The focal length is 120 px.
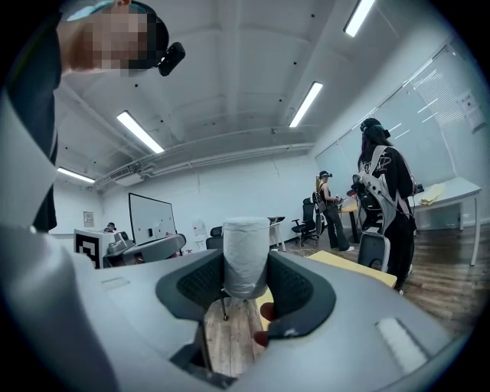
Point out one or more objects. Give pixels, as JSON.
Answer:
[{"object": "white roll", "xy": [245, 256]}]

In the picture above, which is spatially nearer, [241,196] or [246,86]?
[246,86]

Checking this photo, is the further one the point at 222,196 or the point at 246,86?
the point at 222,196

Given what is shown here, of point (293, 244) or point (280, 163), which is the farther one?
point (280, 163)

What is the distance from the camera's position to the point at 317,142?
2882 millimetres

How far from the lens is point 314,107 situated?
7.852 feet

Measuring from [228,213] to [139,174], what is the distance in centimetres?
263.5

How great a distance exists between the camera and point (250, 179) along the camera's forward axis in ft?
10.399

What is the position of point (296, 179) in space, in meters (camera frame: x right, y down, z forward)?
(1.472, -0.409, 3.238)

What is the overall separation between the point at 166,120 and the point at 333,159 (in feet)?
13.395

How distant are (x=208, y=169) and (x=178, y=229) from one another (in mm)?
1836

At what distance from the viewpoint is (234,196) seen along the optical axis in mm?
3054

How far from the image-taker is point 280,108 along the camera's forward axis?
101.93 inches

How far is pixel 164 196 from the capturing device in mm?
2908

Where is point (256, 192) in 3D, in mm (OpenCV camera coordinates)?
(280, -4, 3115)

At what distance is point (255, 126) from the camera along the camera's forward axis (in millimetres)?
3188

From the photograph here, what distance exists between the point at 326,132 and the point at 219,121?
9.143ft

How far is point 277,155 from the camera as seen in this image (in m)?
3.356
